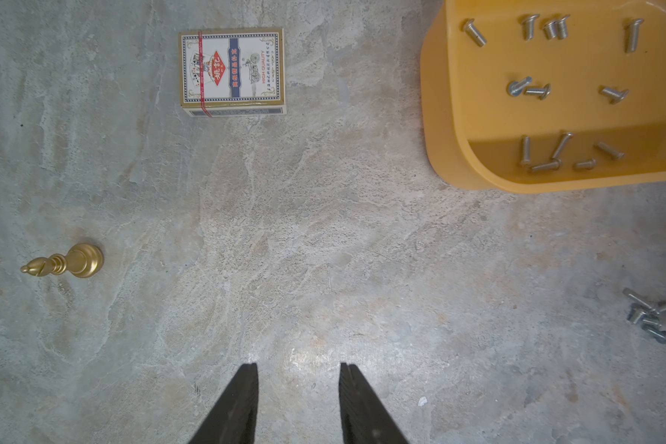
How far from the camera would you say the printed card box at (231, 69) is? Looks like 207 mm.
What left-right and up-down translation of the end effector aligns it with the dozen screws, leaving depth alone? That's 201 mm right and 89 mm up.
For alignment with the printed card box, would you move the gripper left or right? Left, as far as I can tell.
How far into the scene is the dozen screws, counting from the camera? Depth: 214 mm.
